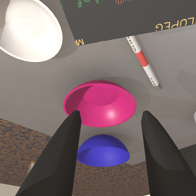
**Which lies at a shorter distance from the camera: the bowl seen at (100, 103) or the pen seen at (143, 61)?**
pen

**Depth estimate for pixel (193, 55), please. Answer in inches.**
9.5

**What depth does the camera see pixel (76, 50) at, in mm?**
241

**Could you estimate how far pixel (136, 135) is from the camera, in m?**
0.421

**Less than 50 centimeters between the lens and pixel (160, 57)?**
Yes.

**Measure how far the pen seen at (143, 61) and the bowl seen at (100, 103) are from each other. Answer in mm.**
118

